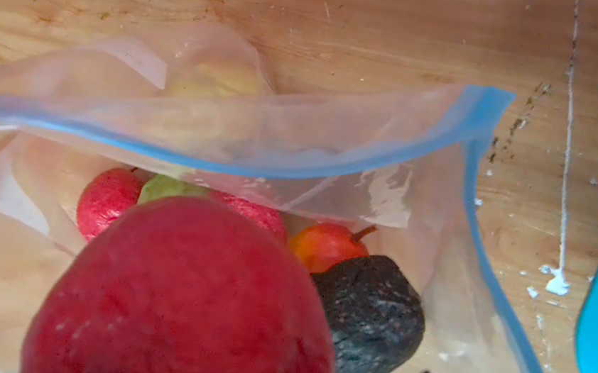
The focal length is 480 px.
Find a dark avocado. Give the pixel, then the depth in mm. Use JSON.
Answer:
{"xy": [371, 318], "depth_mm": 202}

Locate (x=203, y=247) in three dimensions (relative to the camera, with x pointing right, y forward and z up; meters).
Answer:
(-0.019, 0.090, -0.010)

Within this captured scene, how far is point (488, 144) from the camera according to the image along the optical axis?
1.055ft

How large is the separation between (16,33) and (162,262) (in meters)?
0.460

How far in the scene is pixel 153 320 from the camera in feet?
0.272

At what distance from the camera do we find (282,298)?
3.65 inches

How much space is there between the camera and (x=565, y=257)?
312 mm

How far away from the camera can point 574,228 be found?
1.026 ft

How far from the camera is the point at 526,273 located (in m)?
0.315

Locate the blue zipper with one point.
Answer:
(227, 163)

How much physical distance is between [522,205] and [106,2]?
37.0 centimetres

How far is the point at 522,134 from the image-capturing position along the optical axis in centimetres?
32.5

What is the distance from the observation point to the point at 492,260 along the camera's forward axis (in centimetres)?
32.0

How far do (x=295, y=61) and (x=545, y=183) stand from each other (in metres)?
0.180

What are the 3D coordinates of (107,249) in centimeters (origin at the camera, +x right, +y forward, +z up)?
(-3.8, 9.0, -1.1)

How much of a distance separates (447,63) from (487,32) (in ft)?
0.104
